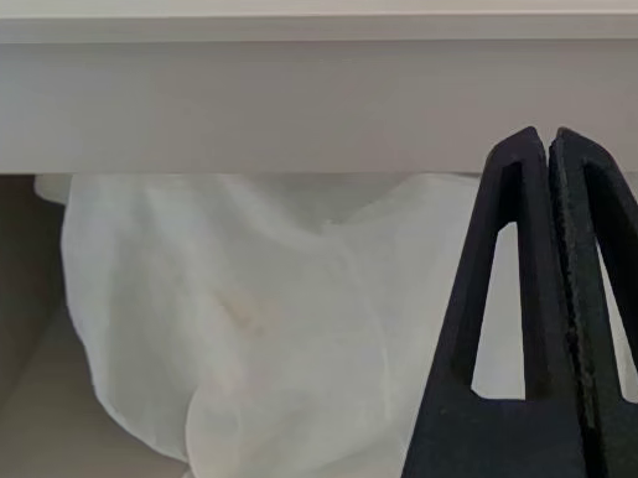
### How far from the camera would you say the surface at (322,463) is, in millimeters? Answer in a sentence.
The distance from the camera to the surface at (322,463) is 722 millimeters.

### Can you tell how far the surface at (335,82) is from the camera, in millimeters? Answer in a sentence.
The range from the camera to the surface at (335,82) is 401 millimeters.

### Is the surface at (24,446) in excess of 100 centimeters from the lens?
No.

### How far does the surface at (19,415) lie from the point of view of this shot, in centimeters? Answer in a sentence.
Relative to the camera, the surface at (19,415) sits at a depth of 86.7 centimeters.

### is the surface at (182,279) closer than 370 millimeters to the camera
No.

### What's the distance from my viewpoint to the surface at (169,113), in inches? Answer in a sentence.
The surface at (169,113) has a depth from the camera of 17.2 inches.

